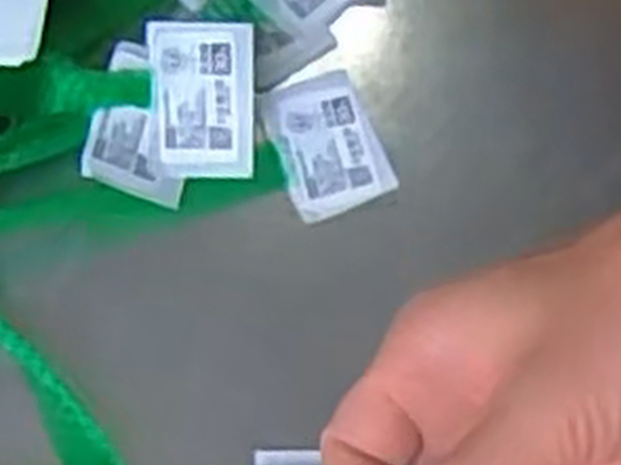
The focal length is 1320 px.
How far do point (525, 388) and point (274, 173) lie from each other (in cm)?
27.4

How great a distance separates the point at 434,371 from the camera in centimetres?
29.6

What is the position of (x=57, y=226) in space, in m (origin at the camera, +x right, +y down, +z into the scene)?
(-0.095, -0.002, 0.501)

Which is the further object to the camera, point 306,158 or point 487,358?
point 306,158

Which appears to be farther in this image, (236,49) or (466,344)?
(236,49)

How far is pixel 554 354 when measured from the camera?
0.27 metres

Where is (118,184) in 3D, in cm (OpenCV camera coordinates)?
(-7.3, -1.8, 50.8)

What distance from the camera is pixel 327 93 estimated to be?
0.54 meters

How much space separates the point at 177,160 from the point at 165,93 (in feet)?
0.09

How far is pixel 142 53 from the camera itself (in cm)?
52.2

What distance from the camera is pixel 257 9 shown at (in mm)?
549

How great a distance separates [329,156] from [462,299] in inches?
9.45

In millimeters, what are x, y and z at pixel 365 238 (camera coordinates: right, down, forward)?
(22, 3, 532)

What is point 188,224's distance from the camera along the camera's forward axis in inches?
20.26

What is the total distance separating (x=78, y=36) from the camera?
550 millimetres

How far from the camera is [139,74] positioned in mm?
517

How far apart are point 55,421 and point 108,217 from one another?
0.263 ft

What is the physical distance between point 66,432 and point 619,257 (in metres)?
0.27

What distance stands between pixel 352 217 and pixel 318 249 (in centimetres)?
1.9

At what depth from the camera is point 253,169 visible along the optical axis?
525 millimetres

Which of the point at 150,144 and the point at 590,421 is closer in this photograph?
the point at 590,421
